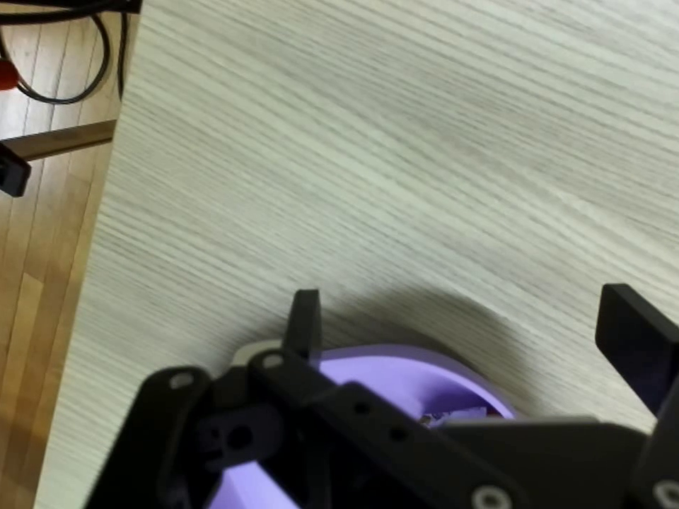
- Depth estimate for the point at (x=209, y=253), please.
A: 0.245 metres
B: 0.127 metres
- A
- Give the depth of the point at (x=585, y=327) relative to the camera.
A: 0.103 metres
B: 0.209 metres
C: 0.147 metres
- B
- Check whether the point at (x=468, y=90) lies at a greater depth than the point at (x=438, y=486).
A: No
B: Yes
- B
- what depth is the point at (x=477, y=144) at
A: 0.088 metres
B: 0.425 metres
C: 0.040 metres
D: 0.194 metres
- D
- From the point at (x=438, y=486), how far is the point at (x=468, y=90)?
A: 0.079 metres
B: 0.041 metres
C: 0.153 metres
- C
- From the camera, how far is the point at (x=513, y=183)?
A: 0.195 metres
B: 0.340 metres
- A
- So how far away from us is the point at (x=288, y=190) in this picture?
A: 0.222 metres
B: 0.104 metres
- A
- If you measured straight from the point at (x=477, y=144) to the point at (x=513, y=183) with a ruler, what would you get?
- 0.021 metres
